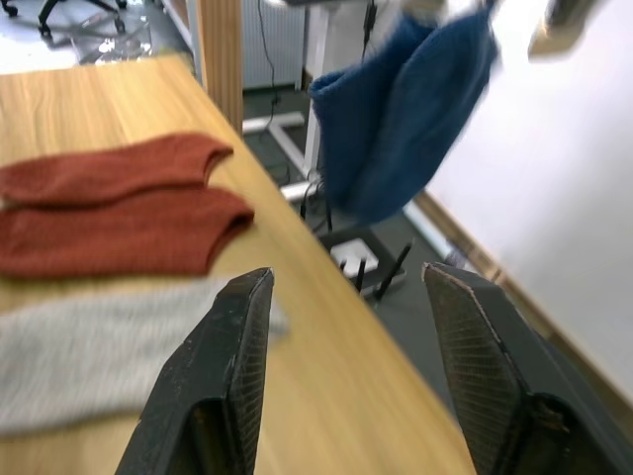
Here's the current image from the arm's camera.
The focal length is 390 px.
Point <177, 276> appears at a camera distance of 0.279 m.
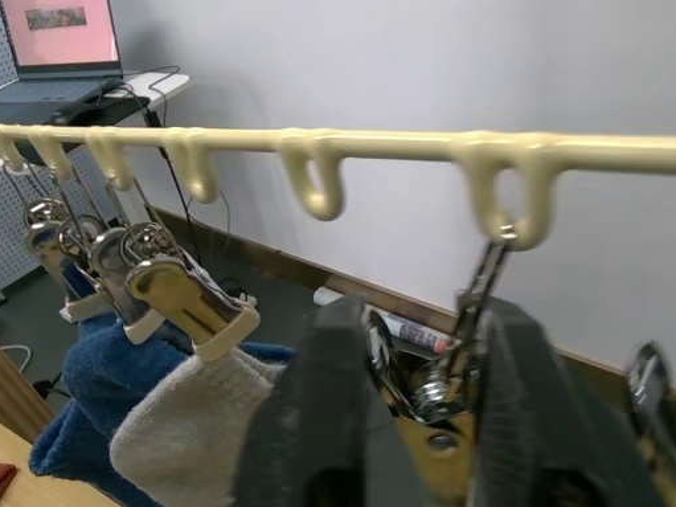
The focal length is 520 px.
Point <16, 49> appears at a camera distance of 1.279 m.
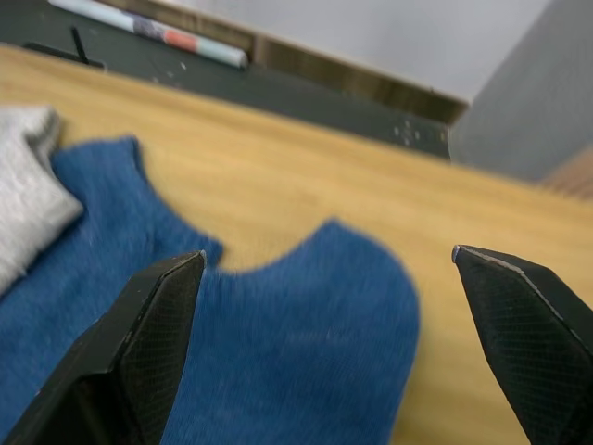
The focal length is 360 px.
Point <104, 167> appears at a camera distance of 0.178 m.
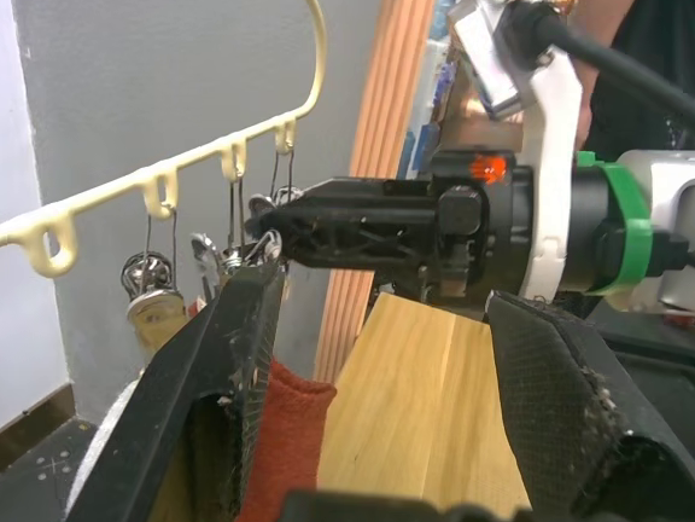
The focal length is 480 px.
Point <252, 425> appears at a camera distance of 0.071 m.
